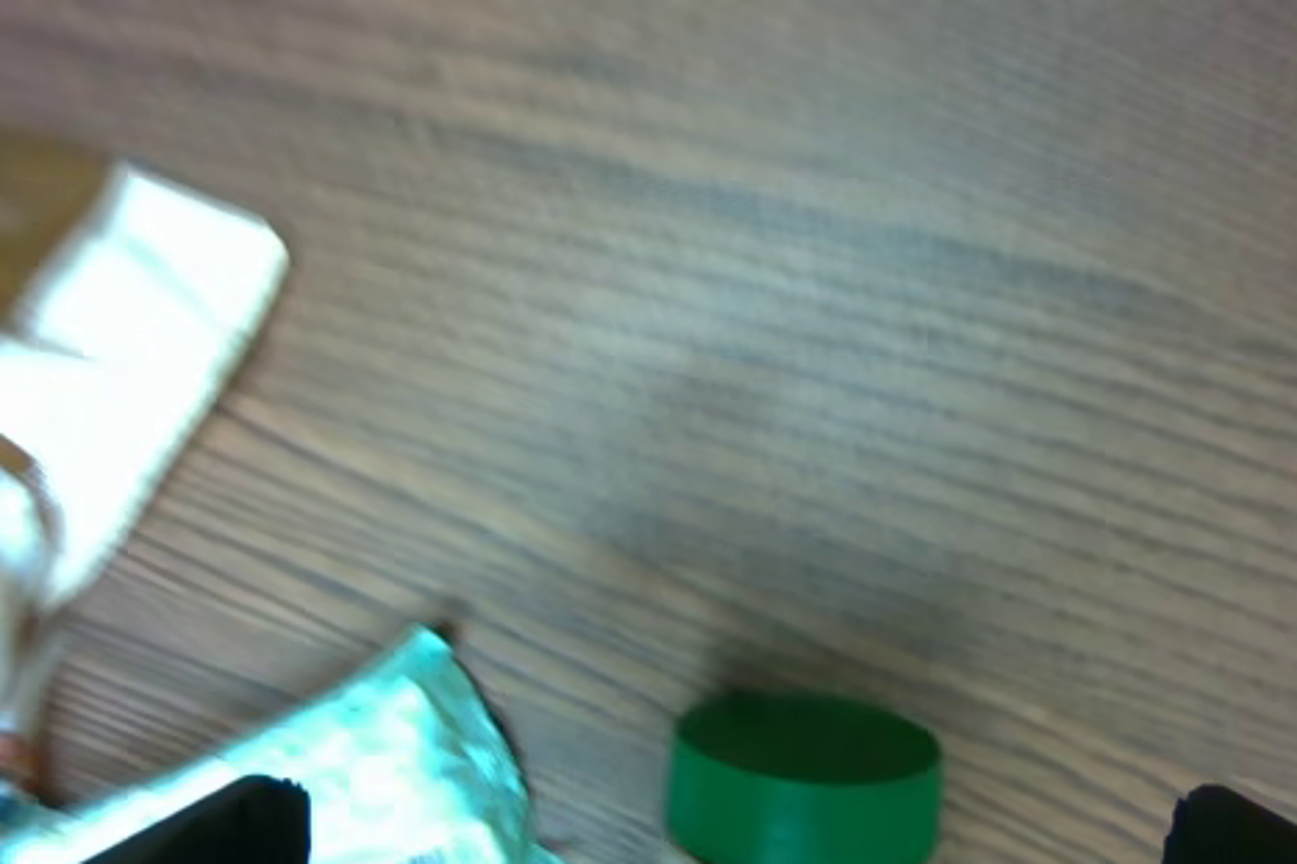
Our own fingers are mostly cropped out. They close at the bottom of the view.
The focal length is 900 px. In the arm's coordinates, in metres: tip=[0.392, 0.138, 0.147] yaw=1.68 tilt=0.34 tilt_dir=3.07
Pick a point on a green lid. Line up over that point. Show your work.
Green lid: at (801, 807)
Going straight down, the gripper lands at: (709, 571)
Error right in the image ≈ 0.018 m
Error up in the image ≈ -0.038 m
Image right, in the arm's axes = (cos(yaw), sin(yaw)) = (cos(1.68), sin(1.68)) = (-0.109, 0.994)
Image up, in the arm's axes = (-sin(yaw), cos(yaw)) = (-0.994, -0.109)
Move = error right × image right + error up × image up = 0.018 × (-0.109, 0.994) + (-0.038) × (-0.994, -0.109) = (0.036, 0.022) m
Goal = tip + move = (0.392, 0.138) + (0.036, 0.022) = (0.428, 0.160) m
Length of the move = √(0.036² + 0.022²) = 0.042 m
Lined up before moving (within 0.02 m)? 0.042 ≥ 0.02, so no
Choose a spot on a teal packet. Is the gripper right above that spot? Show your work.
Teal packet: at (431, 862)
Going straight down, the gripper lands at: (709, 571)
Error right in the image ≈ -0.073 m
Error up in the image ≈ -0.073 m
Image right, in the arm's axes = (cos(yaw), sin(yaw)) = (cos(1.68), sin(1.68)) = (-0.109, 0.994)
Image up, in the arm's axes = (-sin(yaw), cos(yaw)) = (-0.994, -0.109)
Move = error right × image right + error up × image up = -0.073 × (-0.109, 0.994) + (-0.073) × (-0.994, -0.109) = (0.081, -0.065) m
Goal = tip + move = (0.392, 0.138) + (0.081, -0.065) = (0.473, 0.073) m
Length of the move = √(0.081² + (-0.065)²) = 0.104 m
Lined up (within 0.02 m)? 0.104 ≥ 0.02, so no
